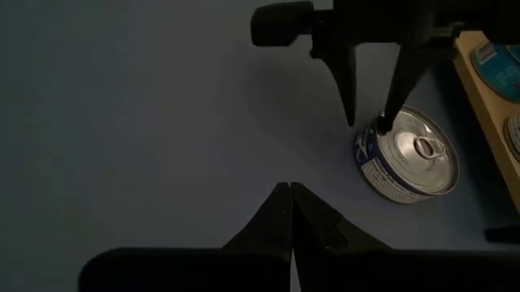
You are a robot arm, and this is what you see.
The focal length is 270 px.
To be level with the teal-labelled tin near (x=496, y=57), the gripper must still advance 191 millimeters.
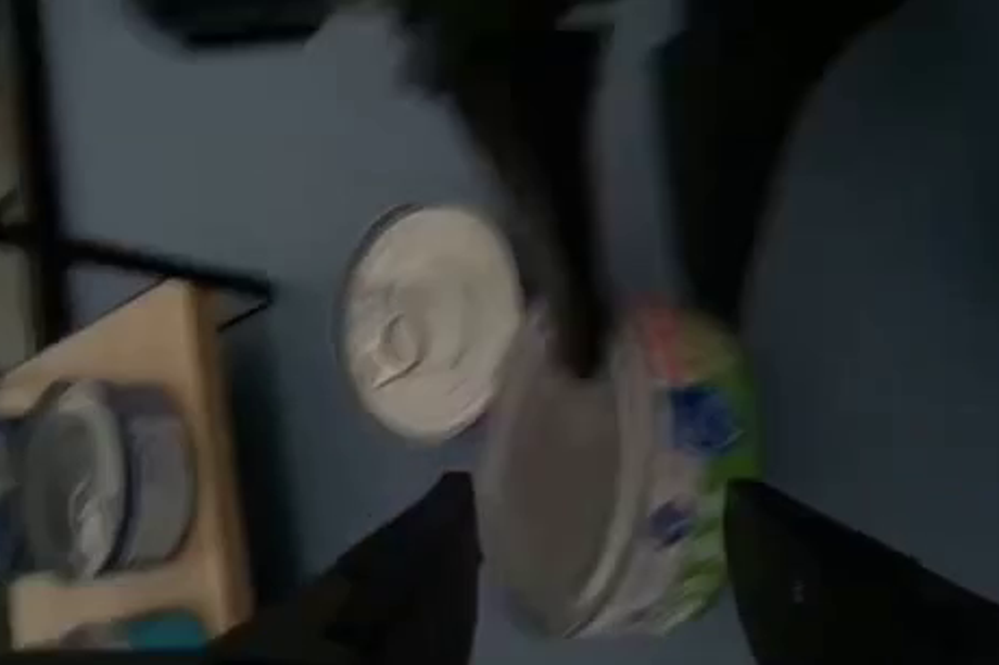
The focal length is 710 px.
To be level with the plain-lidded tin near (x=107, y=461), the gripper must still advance 146 millimeters.
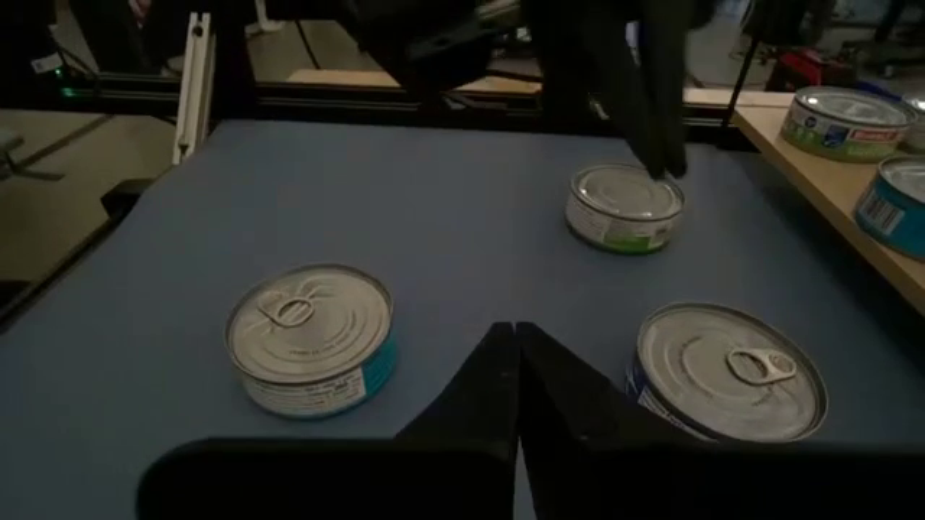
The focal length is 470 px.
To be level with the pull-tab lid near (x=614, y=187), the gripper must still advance 258 millimeters.
